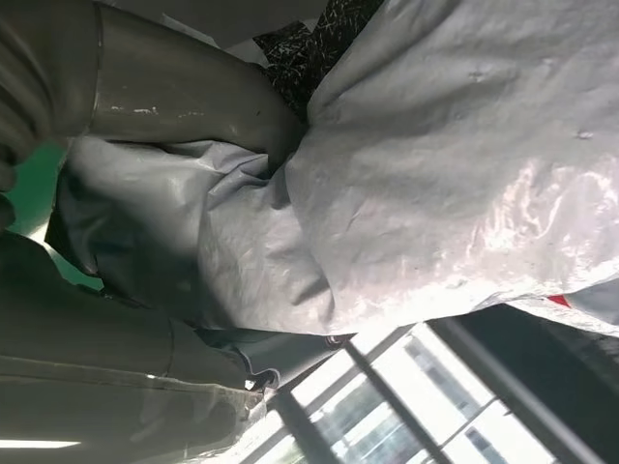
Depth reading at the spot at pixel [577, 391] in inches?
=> roughly 12.2 inches
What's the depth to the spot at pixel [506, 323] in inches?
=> roughly 13.4 inches
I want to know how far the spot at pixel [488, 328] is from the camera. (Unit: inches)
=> roughly 13.6 inches
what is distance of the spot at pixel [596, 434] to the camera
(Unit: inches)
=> roughly 11.7 inches
